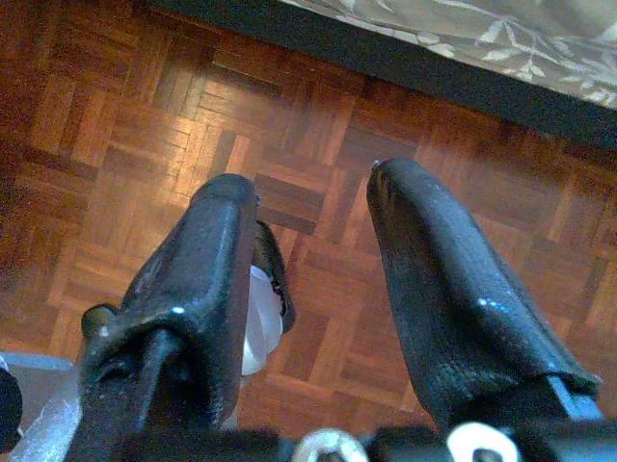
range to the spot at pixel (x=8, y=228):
65.6 centimeters
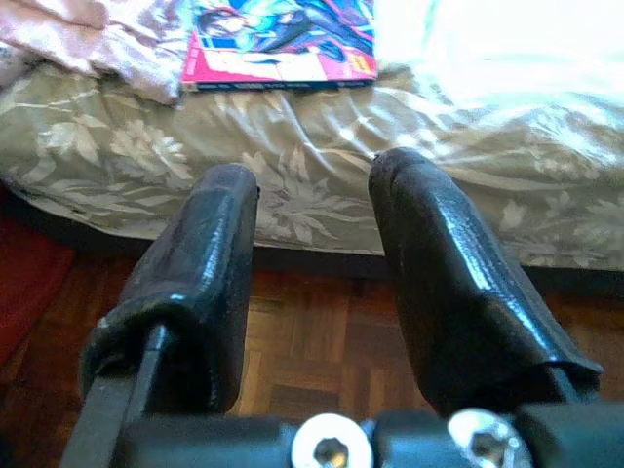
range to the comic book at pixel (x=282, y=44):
43.4 centimeters
